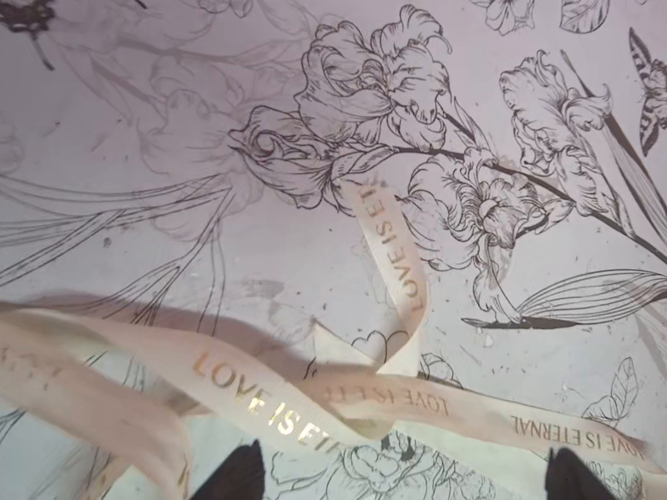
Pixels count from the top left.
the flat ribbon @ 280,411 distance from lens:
19.4 centimeters
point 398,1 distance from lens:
24.0 centimeters
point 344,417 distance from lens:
20.5 centimeters
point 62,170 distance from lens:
19.3 centimeters
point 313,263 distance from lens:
22.2 centimeters
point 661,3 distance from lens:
31.7 centimeters
